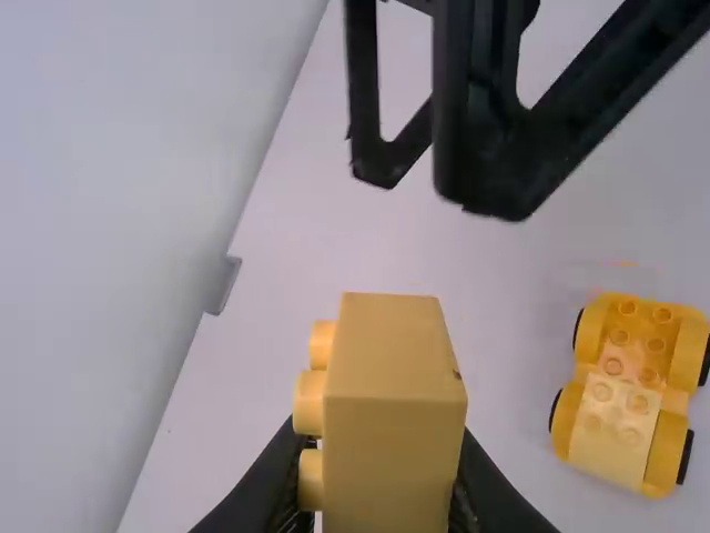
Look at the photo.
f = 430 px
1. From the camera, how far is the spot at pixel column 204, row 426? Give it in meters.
0.409 m.
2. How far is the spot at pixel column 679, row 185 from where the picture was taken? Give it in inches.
About 10.1 in from the camera.
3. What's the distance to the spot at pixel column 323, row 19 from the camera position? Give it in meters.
Its depth is about 0.536 m.
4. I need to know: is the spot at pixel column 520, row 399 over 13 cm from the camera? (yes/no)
Yes.
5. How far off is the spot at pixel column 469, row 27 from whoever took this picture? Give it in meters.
It's 0.052 m away.
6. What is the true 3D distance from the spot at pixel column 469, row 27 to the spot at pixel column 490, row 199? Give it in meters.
Roughly 0.022 m in a straight line.
